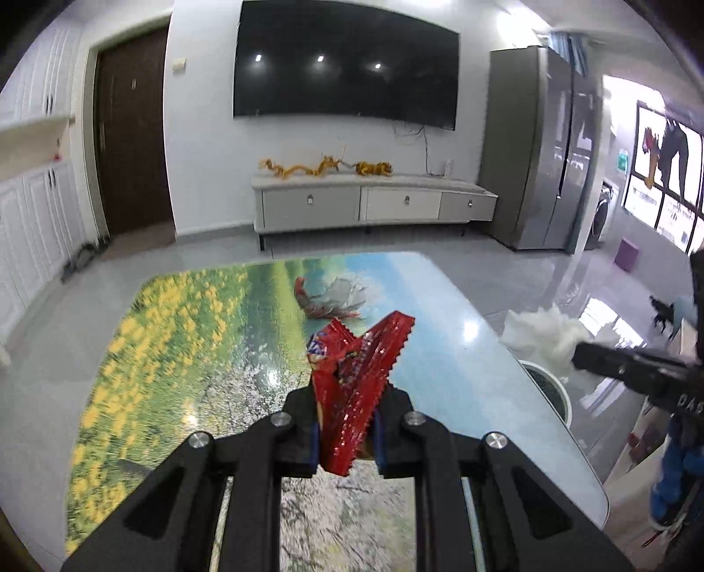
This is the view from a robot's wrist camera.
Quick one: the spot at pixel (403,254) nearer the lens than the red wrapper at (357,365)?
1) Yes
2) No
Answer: 2) No
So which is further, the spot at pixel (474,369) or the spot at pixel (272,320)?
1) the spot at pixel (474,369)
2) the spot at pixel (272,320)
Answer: 2) the spot at pixel (272,320)
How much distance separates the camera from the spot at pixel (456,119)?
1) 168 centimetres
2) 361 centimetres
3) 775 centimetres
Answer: 1) 168 centimetres
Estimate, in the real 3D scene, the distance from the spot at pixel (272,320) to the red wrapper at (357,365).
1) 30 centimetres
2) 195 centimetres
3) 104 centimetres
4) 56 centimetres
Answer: 1) 30 centimetres
